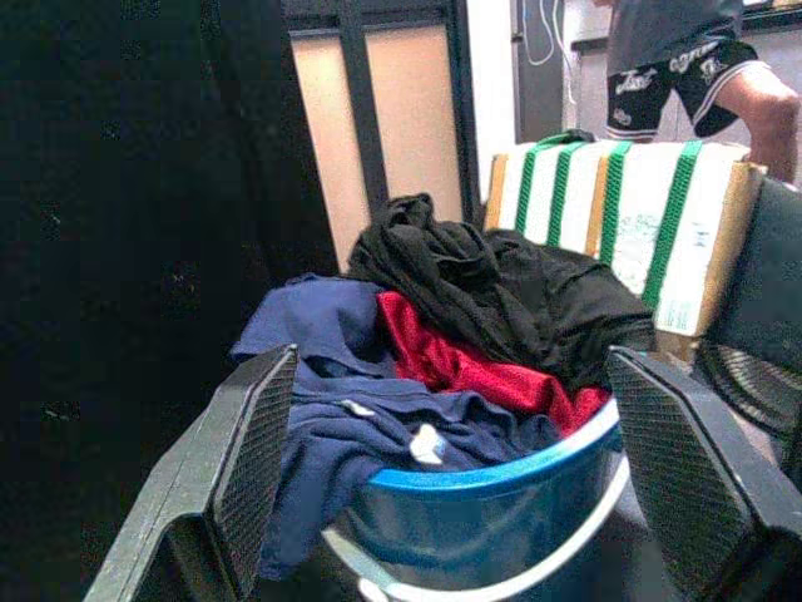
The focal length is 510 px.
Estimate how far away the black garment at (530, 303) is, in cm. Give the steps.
Actual size ≈ 26.1 cm
Edge pixels: (361, 237), (644, 349)
Size in pixels = √((644 − 361)² + (349 − 237)²) = 304 px
Depth = focal length × actual size ÷ size in pixels = 510 × 26.1 ÷ 304 = 43.8 cm
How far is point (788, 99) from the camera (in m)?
1.005
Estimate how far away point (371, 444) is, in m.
0.319
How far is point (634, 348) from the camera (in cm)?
37.2
